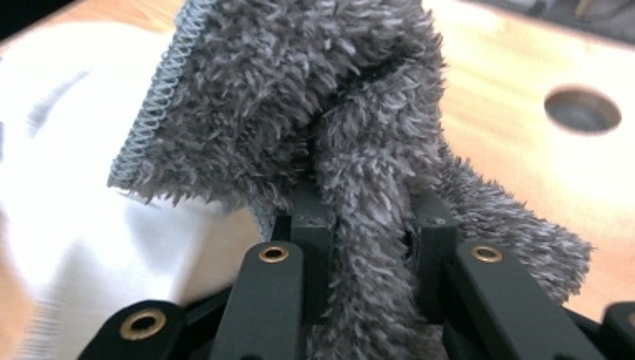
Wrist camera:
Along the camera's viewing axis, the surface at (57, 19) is 18 in out.
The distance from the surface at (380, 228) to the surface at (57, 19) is 21 in.
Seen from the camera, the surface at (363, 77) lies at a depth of 3 in.
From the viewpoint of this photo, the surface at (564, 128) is 10 in away.
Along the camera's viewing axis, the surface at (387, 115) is 3 in out.
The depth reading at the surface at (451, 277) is 3 in.
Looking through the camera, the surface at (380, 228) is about 3 in away.
